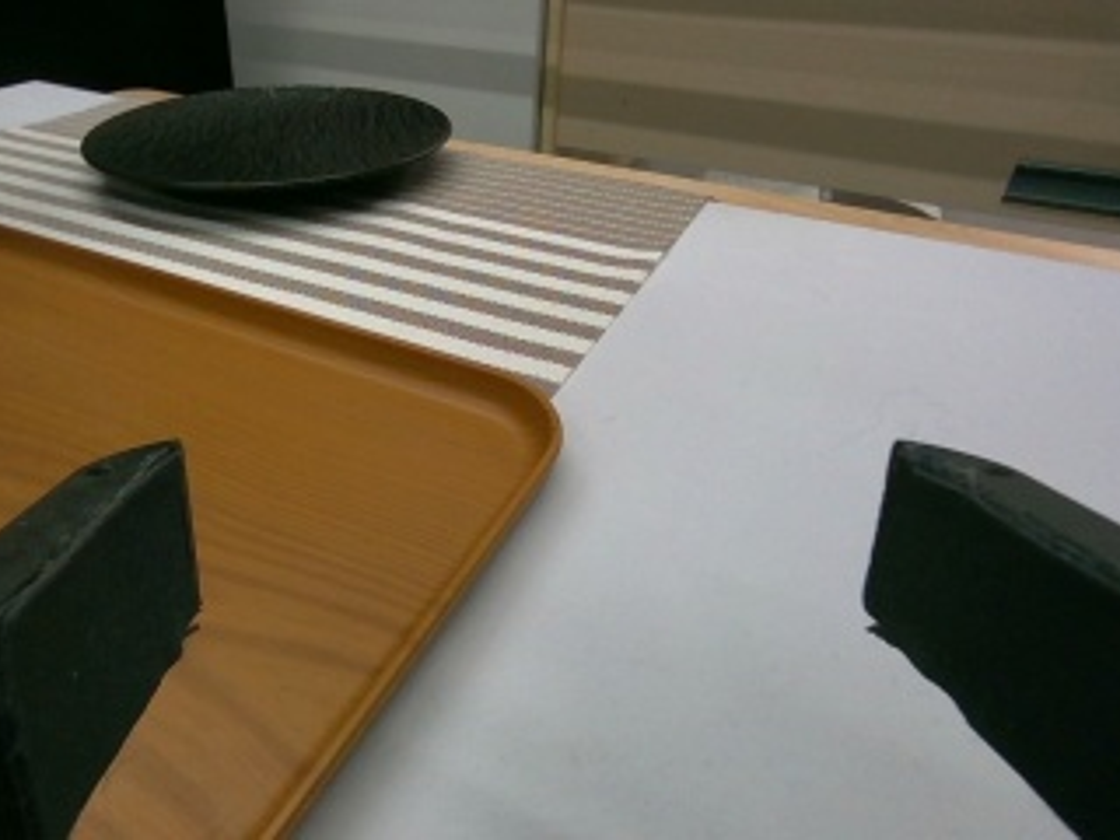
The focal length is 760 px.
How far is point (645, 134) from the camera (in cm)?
143.3
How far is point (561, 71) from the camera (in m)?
1.43
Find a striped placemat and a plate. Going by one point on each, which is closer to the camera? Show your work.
Striped placemat: pixel (484, 260), depth ≈ 34.5 cm
Plate: pixel (236, 141), depth ≈ 46.2 cm
Comparison: 34.5 < 46.2
Closer to the camera: striped placemat
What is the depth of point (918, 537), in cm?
8.7
